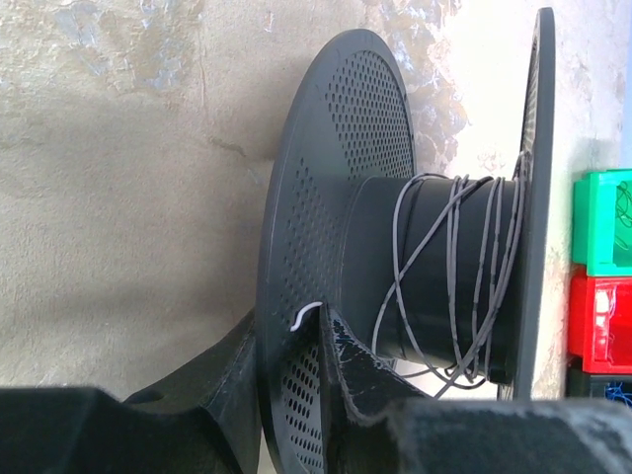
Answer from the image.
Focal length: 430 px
[INFO] the point at (346, 316) camera range (centimeters): 15.9
[INFO] the point at (298, 320) camera depth (centimeters): 13.0
[INFO] the point at (115, 69) depth estimate (centimeters): 15.6
[INFO] camera range to the point at (554, 349) (centimeters): 51.3
[INFO] farther target (the point at (383, 401), the point at (567, 353)): point at (567, 353)
